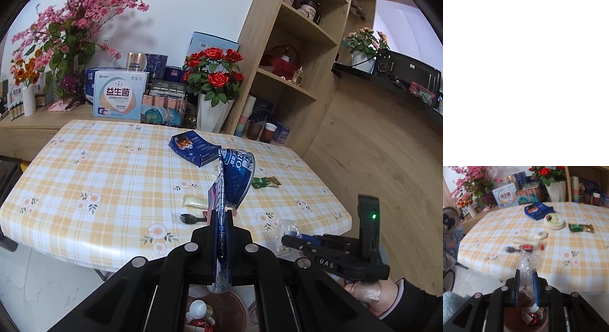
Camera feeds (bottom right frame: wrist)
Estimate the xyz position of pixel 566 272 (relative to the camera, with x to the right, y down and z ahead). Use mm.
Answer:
(110, 63, 213)

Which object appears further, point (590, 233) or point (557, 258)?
point (590, 233)

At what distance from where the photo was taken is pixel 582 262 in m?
0.22

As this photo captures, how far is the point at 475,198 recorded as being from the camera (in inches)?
40.38

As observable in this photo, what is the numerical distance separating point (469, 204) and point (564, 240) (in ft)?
4.35

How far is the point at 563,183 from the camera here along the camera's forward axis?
45.6 cm

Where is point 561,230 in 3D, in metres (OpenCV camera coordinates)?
(0.145, -0.078, 0.331)

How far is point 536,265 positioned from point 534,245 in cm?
16.7

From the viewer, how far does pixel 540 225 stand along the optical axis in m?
0.38

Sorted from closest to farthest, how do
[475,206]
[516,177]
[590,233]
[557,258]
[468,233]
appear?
[557,258]
[590,233]
[468,233]
[516,177]
[475,206]

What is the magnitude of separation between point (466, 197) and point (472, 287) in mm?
1009

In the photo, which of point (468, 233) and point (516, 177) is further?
point (516, 177)

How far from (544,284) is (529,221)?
393 mm

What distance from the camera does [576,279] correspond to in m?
0.19

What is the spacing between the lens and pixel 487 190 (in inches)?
36.74

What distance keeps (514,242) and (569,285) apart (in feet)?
0.84

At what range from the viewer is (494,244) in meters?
0.38

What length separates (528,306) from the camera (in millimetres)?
566

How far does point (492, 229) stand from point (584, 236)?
47.9 cm

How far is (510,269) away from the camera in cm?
26.7

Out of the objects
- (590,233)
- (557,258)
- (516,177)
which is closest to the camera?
(557,258)

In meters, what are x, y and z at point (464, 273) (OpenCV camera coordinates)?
(-0.898, 0.351, 0.995)

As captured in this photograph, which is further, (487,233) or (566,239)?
(487,233)
